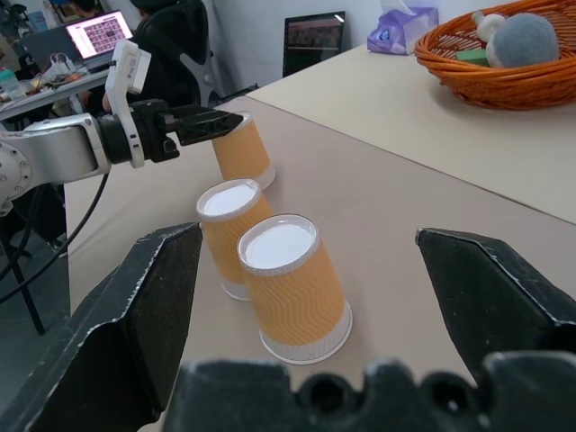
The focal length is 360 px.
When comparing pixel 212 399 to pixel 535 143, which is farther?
pixel 535 143

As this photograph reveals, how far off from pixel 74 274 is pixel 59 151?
0.14 meters

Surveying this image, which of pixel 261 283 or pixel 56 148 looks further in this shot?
pixel 56 148

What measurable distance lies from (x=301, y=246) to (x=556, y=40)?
0.45 m

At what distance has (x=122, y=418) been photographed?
0.06 m

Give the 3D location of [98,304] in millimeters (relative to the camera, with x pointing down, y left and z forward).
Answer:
(15, 31, 60)

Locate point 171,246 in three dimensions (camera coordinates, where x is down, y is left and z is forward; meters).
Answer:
(0.007, 0.024, 0.078)

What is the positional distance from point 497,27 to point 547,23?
0.05m

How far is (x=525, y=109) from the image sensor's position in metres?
0.43

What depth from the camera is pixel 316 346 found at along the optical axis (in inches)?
9.25

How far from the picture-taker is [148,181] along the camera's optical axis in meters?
0.54

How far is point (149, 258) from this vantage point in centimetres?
7.0

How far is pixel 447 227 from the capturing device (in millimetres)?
309

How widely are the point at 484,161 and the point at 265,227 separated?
0.889ft

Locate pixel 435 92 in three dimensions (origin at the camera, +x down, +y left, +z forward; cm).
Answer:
(-18.7, -23.3, 54.3)

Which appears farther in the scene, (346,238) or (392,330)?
(346,238)

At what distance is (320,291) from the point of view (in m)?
0.22

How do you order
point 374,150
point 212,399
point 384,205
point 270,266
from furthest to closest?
point 374,150
point 384,205
point 270,266
point 212,399

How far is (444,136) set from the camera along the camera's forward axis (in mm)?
434

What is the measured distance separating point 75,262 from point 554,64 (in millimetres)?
567

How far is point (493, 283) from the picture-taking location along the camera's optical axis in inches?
2.75

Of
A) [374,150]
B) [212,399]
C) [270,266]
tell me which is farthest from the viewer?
[374,150]

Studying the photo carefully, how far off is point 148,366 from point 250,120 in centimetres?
37.3
